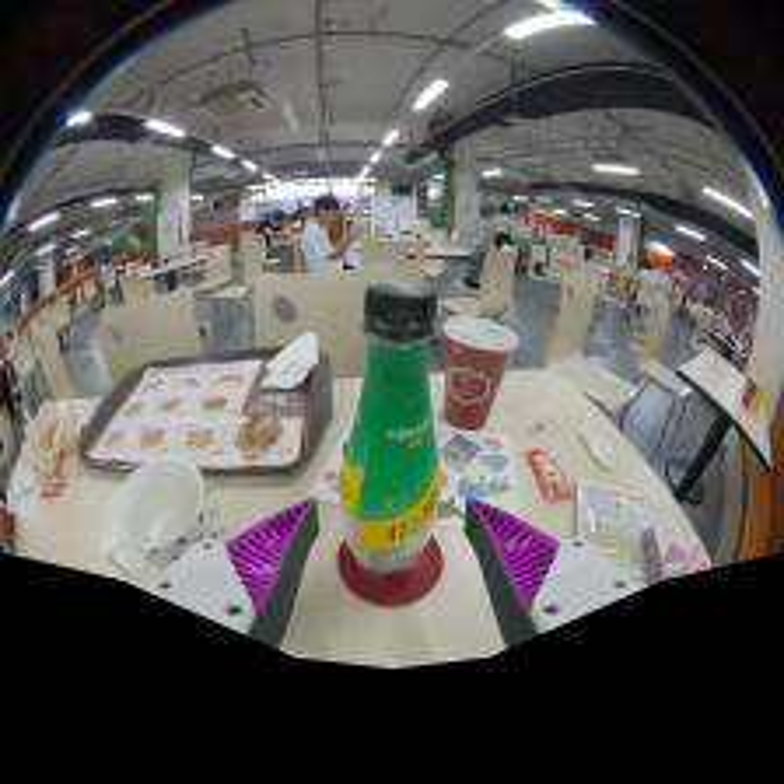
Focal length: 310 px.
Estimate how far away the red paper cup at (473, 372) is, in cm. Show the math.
Physical size ~ 6.5 cm
Edge pixels: (446, 372), (502, 372)
Size in the image = 502 - 446 = 56 px
Depth = focal length * physical size / size in the image = 310 * 6.5 / 56 = 36.0 cm
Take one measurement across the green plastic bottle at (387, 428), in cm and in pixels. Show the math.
Physical size ~ 3.3 cm
Edge pixels: (355, 428), (432, 428)
Size in the image = 432 - 355 = 77 px
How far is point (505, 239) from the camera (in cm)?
479.0
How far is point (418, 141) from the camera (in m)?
4.930
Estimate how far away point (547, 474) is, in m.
0.314
